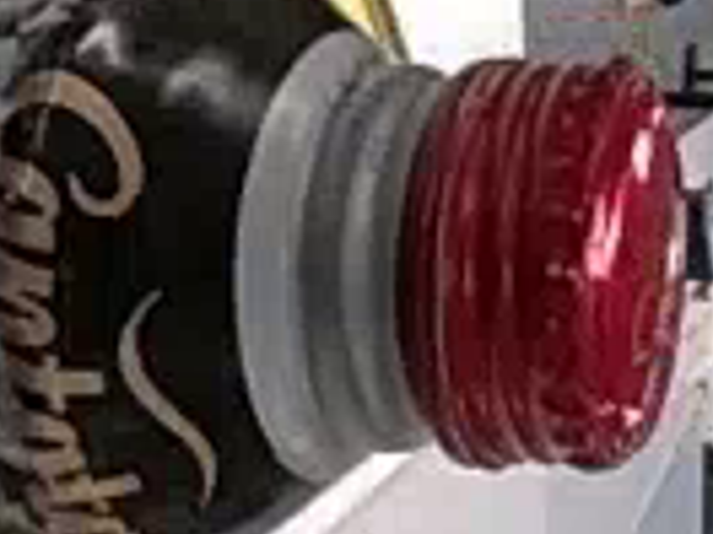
Depth of pixel 99,434 from the viewer?
(a) 3.9 inches (b) 6.3 inches
=> b
What's the distance from my viewpoint to pixel 251,148?
(a) 1.8 inches (b) 1.0 inches (c) 3.3 inches (d) 6.2 inches
=> d
Range to pixel 105,342?
(a) 6.2 inches (b) 11.3 inches
=> a
depth of pixel 413,315
(a) 6.0 inches (b) 12.1 inches
=> a
Report the depth value at pixel 99,186.
(a) 6.2 inches (b) 3.7 inches
=> a
